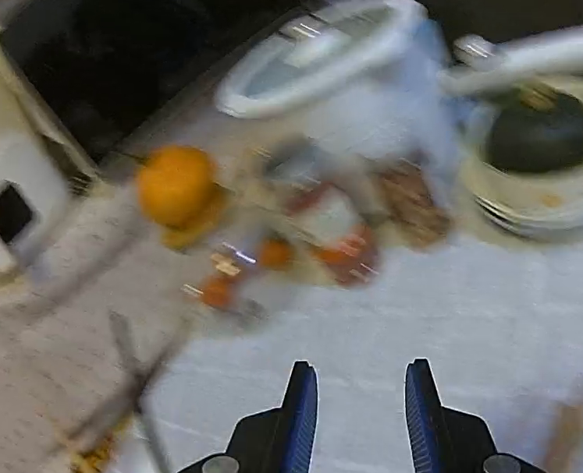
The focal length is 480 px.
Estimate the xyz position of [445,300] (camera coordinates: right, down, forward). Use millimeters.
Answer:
(132, 55, 399)

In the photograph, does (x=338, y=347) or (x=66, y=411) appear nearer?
(x=338, y=347)

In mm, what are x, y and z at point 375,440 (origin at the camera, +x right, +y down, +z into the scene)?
(62, 157, 341)

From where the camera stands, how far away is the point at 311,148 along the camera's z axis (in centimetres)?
39.4

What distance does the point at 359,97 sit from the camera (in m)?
0.416

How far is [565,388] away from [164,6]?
0.604 metres

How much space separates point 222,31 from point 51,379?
22.85 inches

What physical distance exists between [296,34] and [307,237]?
0.720 feet

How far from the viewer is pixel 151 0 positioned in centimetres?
54.6

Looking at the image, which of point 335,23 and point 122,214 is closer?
point 335,23

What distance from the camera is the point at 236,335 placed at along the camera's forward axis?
0.516 metres

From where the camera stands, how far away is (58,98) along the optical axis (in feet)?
1.765

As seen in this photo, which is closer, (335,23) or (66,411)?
(335,23)

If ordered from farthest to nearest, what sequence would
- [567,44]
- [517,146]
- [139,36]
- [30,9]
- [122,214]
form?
[122,214] > [139,36] > [30,9] > [567,44] > [517,146]

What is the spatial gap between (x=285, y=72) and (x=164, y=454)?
413mm

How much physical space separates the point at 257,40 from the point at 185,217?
1.039ft

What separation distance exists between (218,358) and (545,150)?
0.381 meters

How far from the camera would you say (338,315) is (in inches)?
17.95

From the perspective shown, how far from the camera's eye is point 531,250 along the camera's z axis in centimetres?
38.1

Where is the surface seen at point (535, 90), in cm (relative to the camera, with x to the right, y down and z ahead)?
(19.4, -12.2, 34.0)

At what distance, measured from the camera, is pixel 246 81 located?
52.5 cm

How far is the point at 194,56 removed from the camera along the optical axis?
23.69 inches

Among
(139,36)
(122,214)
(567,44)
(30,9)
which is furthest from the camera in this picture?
(122,214)
